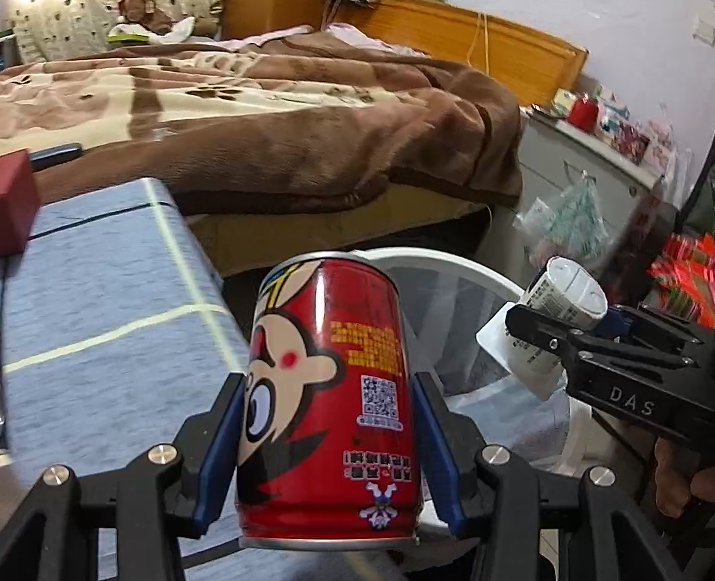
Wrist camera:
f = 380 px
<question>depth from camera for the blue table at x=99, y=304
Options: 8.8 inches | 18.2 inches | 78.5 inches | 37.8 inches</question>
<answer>8.8 inches</answer>
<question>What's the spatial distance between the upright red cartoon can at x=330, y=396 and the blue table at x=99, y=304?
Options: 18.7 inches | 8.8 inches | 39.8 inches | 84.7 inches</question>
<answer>8.8 inches</answer>
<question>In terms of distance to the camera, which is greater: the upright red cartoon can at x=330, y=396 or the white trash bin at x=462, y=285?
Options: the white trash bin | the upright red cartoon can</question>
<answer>the white trash bin</answer>
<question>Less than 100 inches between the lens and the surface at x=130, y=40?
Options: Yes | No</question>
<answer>Yes</answer>
